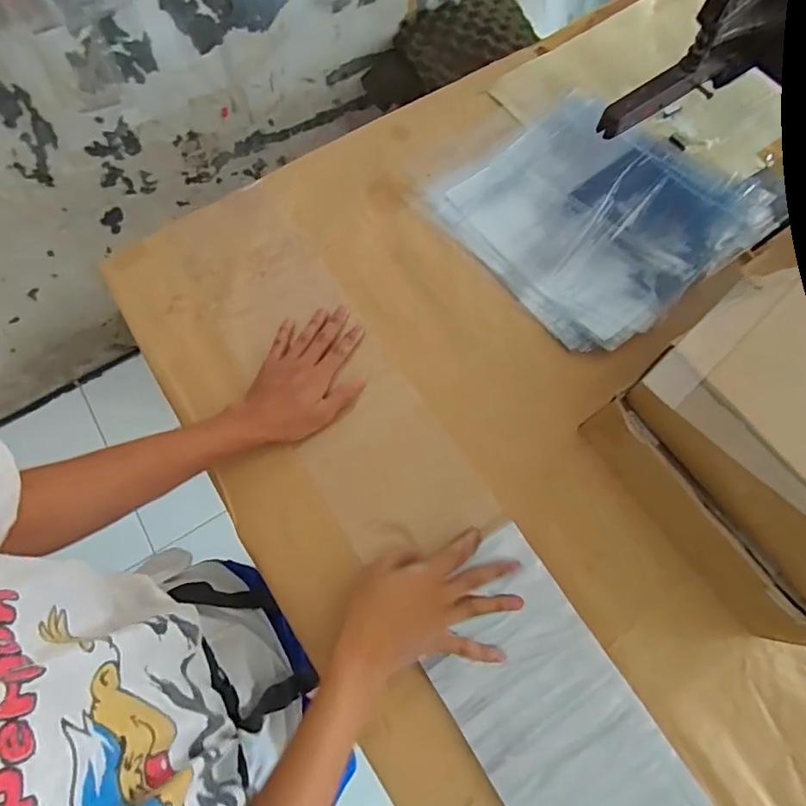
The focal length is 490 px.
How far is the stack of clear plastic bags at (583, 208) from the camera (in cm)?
60.6
